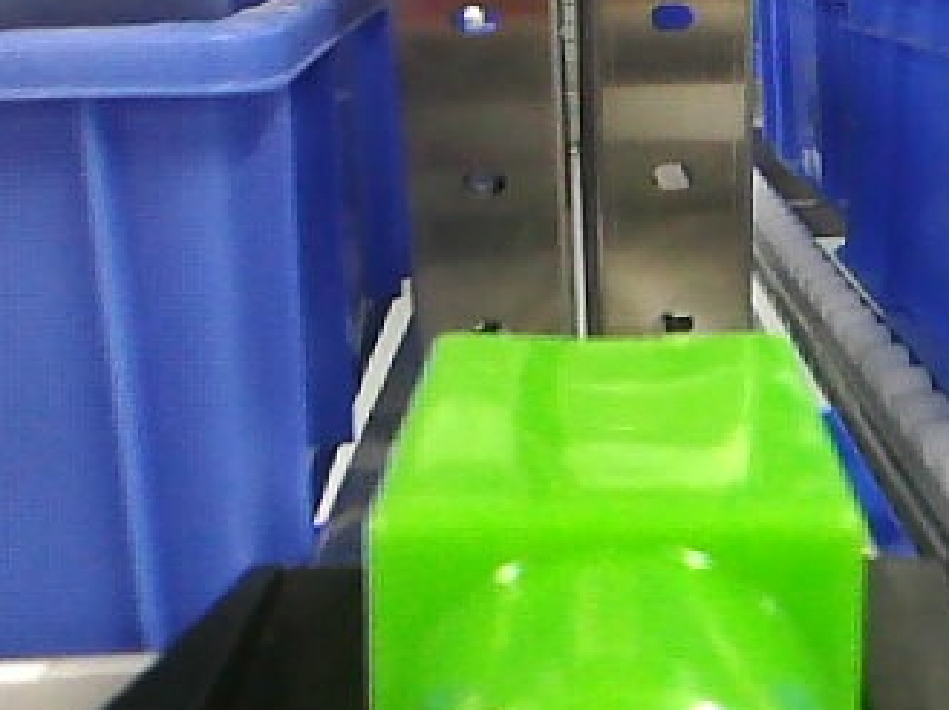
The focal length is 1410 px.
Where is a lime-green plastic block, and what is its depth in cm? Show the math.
Location: (615, 529)
Edges: (373, 671), (861, 671)
Size in the image = 861 − 373 = 488 px
Real size ≈ 3.0 cm
Depth = focal length × real size ÷ size in the image = 1410 × 3.0 ÷ 488 = 8.7 cm
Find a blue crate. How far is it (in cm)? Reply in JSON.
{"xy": [27, 359], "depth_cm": 33.5}
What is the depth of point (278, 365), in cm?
35.9
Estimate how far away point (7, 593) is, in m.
0.356
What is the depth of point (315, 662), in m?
0.097
